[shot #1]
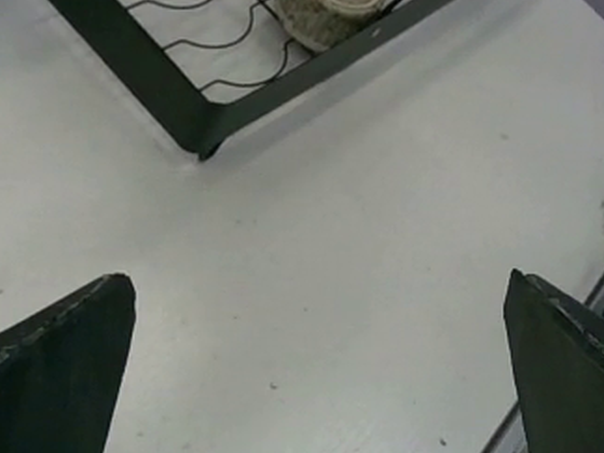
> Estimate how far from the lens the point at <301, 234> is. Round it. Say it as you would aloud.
Forty-six centimetres
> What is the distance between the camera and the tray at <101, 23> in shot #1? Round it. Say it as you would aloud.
Forty-two centimetres
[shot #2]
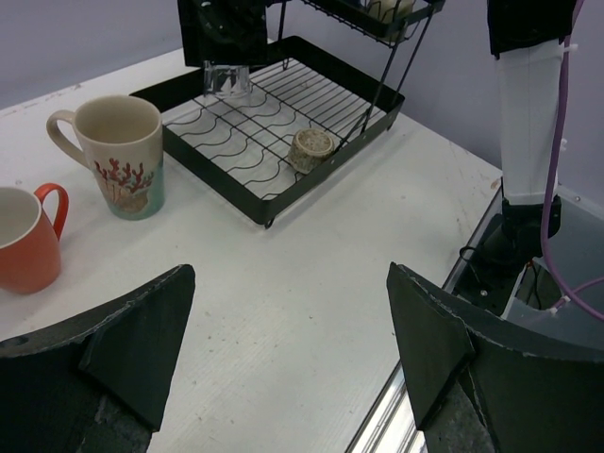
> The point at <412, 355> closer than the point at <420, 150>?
Yep
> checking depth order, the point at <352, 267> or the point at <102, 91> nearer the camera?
The point at <352, 267>
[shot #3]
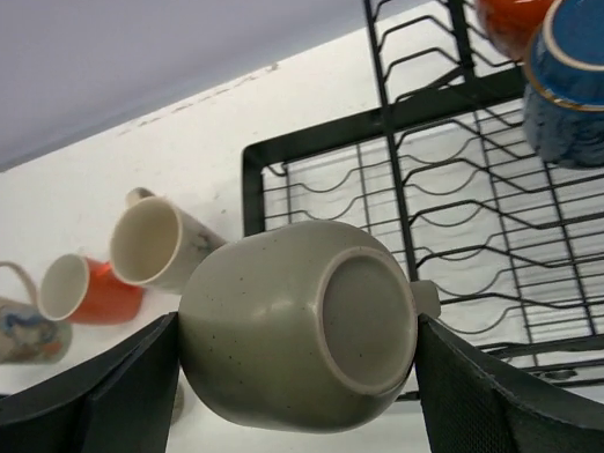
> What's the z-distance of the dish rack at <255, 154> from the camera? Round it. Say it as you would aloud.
Fifty-three centimetres
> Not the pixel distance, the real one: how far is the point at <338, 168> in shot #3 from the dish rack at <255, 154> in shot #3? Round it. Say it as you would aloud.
Ten centimetres
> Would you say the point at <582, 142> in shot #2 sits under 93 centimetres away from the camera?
Yep
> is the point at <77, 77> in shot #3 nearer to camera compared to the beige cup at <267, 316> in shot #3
Nope
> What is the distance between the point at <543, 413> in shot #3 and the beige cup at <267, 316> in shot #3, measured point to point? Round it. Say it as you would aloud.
Six centimetres
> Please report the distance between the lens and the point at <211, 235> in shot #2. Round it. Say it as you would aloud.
Fifty centimetres
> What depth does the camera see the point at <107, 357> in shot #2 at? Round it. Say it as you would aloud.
Eight centimetres
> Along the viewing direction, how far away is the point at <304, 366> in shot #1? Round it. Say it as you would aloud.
Forty-two centimetres
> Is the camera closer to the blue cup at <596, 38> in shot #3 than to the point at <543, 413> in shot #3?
Nope
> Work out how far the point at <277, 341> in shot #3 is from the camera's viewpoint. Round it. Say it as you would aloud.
Eleven centimetres
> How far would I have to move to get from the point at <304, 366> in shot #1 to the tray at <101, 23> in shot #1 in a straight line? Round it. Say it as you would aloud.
Twenty-three centimetres
